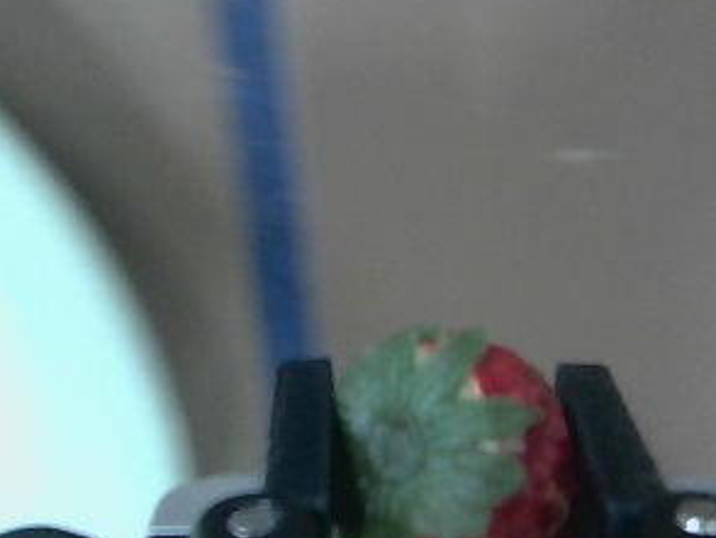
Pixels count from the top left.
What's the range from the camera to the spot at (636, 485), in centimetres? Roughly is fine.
About 12 cm
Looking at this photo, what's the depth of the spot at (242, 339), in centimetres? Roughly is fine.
About 20 cm
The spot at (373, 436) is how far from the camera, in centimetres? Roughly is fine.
About 14 cm
